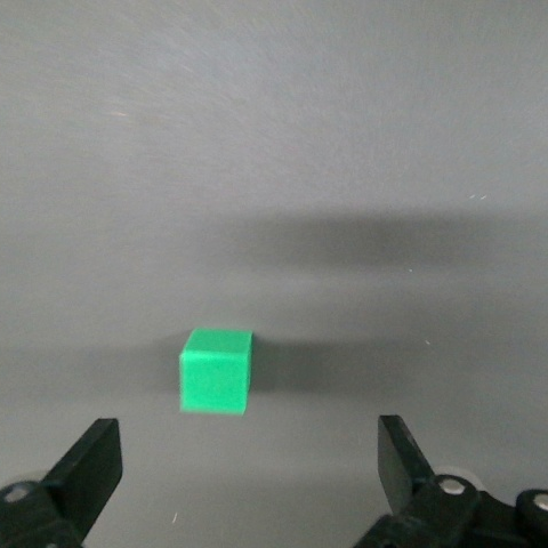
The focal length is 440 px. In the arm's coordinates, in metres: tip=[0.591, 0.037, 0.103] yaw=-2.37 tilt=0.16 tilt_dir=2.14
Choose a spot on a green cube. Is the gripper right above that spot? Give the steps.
Green cube: at (217, 372)
Spot straight below the gripper: (266, 340)
Offset right in the picture ≈ -0.024 m
Offset up in the picture ≈ -0.003 m
Picture right, in the arm's axes = (cos(yaw), sin(yaw)) = (cos(-2.37), sin(-2.37)) = (-0.717, -0.697)
Picture up, in the arm's axes = (-sin(yaw), cos(yaw)) = (0.697, -0.717)
Move = offset right · picture right + offset up · picture up = -0.024 · (-0.717, -0.697) + (-0.003) · (0.697, -0.717) = (0.015, 0.019) m
Goal = tip + move = (0.591, 0.037) + (0.015, 0.019) = (0.606, 0.056) m
Length of the move = √(0.015² + 0.019²) = 0.024 m
Lined up (within 0.02 m)? 0.024 ≥ 0.02, so no
